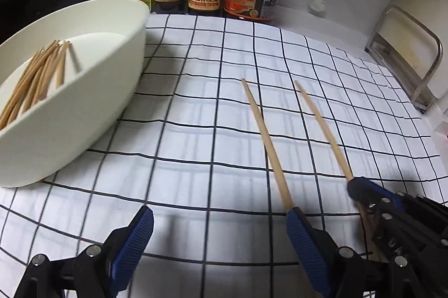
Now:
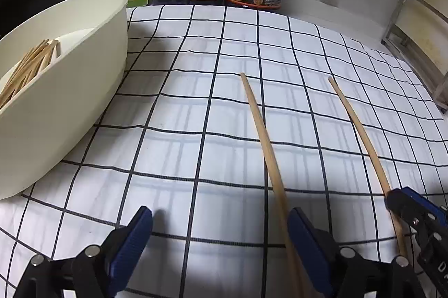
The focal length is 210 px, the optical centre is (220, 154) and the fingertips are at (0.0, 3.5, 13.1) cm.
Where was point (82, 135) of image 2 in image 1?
[107, 128]
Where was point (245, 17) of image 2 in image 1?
[242, 29]
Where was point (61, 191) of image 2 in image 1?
[88, 175]
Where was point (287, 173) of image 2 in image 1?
[283, 158]
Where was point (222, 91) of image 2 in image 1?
[227, 93]
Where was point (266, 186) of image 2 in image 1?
[267, 168]
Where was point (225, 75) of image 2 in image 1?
[229, 80]
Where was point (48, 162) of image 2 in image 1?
[73, 152]
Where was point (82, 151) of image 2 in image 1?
[106, 141]
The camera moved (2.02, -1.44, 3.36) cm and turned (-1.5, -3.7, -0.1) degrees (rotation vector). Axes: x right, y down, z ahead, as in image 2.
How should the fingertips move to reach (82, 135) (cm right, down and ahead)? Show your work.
Same point in image 1: (107, 128)
Lens distortion: too large to triangulate
Depth ~ 14.0 cm
Right of the camera ~ -10.9 cm
Down from the camera ~ -1.5 cm
From the fingertips = (right, down, depth) - fingertips = (-10.9, -1.5, 14.0) - (0.0, 3.5, 13.1) = (-10.9, -5.0, 0.9) cm
If I closed now, would that point be between the fingertips? no
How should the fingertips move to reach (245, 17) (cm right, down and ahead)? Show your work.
Same point in image 1: (242, 29)
Lens distortion: large, but it mostly cancels out here
Corrected for the turn = (242, 29) rotated by (1.5, 3.7, 0.1) degrees = (257, 20)
Shift in x = 257 - 245 = 12 px
Pixels from centre = 257 - 220 = 37 px
Depth = (focal length * move right - pixels from centre * move ahead) / shift = (210 * 2.02 - 37 * 3.36) / 12 = (424.2 - 124.32) / 12 = 299.88 / 12 = 25.0 cm
Right of the camera ~ 3.5 cm
Down from the camera ~ -19.3 cm
From the fingertips = (right, down, depth) - fingertips = (3.5, -19.3, 25.0) - (0.0, 3.5, 13.1) = (3.5, -22.8, 11.9) cm
If I closed now, would that point be between the fingertips? no
